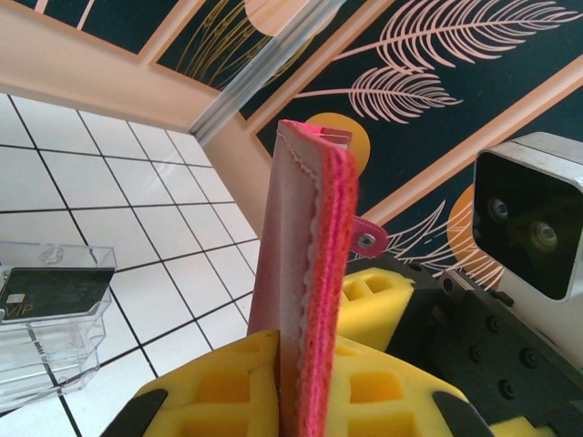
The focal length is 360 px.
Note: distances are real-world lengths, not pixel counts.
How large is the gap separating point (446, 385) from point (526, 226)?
72 millimetres

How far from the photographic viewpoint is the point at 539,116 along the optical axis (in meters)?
0.628

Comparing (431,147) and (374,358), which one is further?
(431,147)

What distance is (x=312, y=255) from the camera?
0.054m

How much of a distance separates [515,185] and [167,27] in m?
0.653

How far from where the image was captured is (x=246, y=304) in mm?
626

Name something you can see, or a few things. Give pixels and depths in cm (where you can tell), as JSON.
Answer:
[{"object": "dark credit card", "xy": [50, 291], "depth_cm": 30.1}, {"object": "card holder", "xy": [310, 256], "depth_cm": 5.5}, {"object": "clear plastic tray", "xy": [55, 360]}]

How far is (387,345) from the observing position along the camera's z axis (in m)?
0.155

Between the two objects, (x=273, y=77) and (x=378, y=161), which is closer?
(x=378, y=161)

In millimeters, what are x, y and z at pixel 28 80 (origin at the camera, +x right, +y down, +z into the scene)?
(-396, -213, 541)

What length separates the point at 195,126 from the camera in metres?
0.894

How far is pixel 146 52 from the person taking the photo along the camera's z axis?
2.059 ft

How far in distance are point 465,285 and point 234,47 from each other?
2.414ft

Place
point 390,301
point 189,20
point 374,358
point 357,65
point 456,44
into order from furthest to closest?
point 357,65 > point 456,44 > point 189,20 > point 390,301 > point 374,358

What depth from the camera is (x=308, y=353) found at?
0.183ft

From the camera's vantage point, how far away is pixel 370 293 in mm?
147

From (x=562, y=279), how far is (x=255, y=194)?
0.789 meters

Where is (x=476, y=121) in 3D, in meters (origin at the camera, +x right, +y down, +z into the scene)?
(0.351, -0.186, 0.670)
